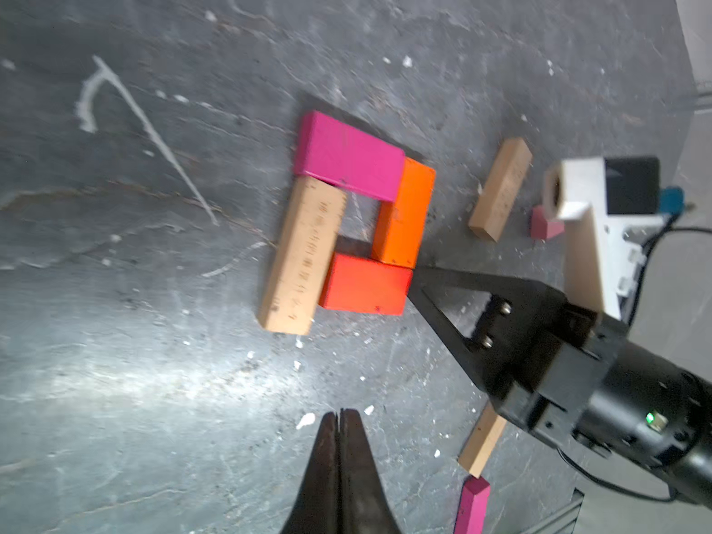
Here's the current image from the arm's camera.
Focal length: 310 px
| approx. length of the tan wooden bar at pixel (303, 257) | 0.075 meters |
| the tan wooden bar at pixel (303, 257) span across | 0.029 meters |
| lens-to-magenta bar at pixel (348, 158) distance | 0.158 meters |
